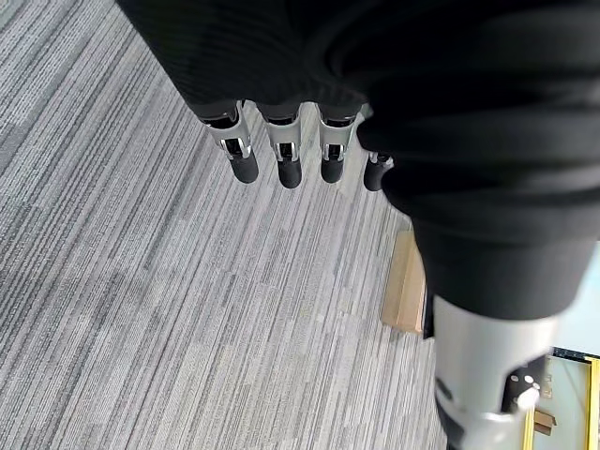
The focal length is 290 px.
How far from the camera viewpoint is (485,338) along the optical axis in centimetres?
6.2

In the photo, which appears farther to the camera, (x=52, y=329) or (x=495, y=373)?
(x=52, y=329)

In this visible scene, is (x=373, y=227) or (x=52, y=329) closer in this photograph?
(x=52, y=329)

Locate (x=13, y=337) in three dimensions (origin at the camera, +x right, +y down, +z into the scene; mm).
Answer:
(-349, 115, 349)

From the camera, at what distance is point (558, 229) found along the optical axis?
4.6 cm

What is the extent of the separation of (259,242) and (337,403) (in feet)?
2.142

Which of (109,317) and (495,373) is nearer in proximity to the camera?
(495,373)

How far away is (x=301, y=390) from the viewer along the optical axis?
2.604ft

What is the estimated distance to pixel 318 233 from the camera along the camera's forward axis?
78.1cm

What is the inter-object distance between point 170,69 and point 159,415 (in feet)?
1.881

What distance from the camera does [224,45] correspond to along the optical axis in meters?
0.065

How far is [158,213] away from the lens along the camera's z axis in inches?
18.29

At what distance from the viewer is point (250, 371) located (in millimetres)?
640

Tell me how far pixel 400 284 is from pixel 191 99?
113.0 cm

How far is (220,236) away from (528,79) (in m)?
0.542

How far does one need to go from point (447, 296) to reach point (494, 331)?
1.1 cm

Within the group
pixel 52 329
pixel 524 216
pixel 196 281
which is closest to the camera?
pixel 524 216

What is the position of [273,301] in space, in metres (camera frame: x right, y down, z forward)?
(-0.074, 0.138, 0.672)

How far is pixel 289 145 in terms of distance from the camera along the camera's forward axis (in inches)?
6.04

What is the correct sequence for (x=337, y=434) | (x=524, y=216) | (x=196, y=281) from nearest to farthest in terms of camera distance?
(x=524, y=216) < (x=196, y=281) < (x=337, y=434)

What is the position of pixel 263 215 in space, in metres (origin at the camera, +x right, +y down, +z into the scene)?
(-0.090, -0.056, 0.631)

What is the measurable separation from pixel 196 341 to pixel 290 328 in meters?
0.258

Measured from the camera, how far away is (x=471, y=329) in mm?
63
